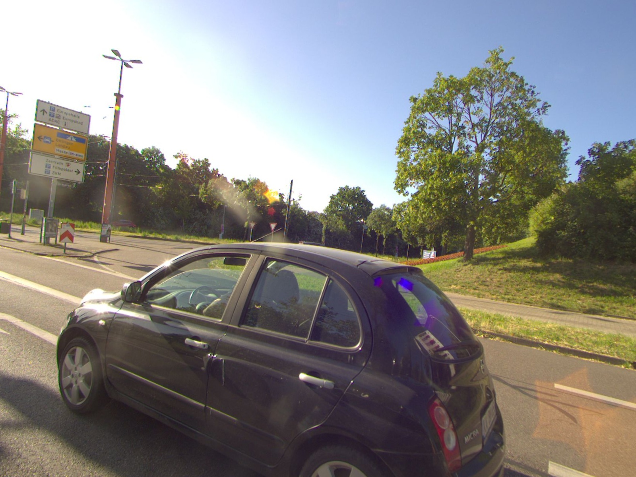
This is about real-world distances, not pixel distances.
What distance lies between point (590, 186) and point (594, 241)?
2632 mm

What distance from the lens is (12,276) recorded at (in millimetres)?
9175

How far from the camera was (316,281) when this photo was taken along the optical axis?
2.43 metres

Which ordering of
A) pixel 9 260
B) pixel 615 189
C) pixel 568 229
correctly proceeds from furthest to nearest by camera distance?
pixel 568 229 > pixel 615 189 > pixel 9 260

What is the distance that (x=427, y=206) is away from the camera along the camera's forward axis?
63.1 feet

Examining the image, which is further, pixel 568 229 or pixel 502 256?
pixel 502 256

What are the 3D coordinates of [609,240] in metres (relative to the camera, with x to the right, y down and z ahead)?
(13.59, 0.08, 18.14)

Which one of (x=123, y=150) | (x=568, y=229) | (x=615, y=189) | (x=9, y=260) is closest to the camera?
(x=9, y=260)

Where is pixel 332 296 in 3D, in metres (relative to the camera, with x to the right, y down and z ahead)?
(0.11, 0.44, 3.04)

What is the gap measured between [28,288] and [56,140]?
1333 cm

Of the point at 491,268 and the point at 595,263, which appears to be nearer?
the point at 595,263

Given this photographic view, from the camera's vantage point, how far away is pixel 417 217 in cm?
2479

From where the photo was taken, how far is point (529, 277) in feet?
60.3

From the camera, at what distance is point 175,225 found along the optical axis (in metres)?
70.5

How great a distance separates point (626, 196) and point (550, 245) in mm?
3936

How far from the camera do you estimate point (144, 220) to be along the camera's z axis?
6768 cm

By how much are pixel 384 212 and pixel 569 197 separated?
33.8m

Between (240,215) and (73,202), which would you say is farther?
(240,215)

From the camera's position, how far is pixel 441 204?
62.6 feet

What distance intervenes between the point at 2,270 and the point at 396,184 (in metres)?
19.1

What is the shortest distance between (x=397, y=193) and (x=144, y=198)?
58.9 m

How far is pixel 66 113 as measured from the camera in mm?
18742

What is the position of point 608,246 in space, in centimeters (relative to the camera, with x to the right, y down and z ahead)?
(1357, 36, 1816)
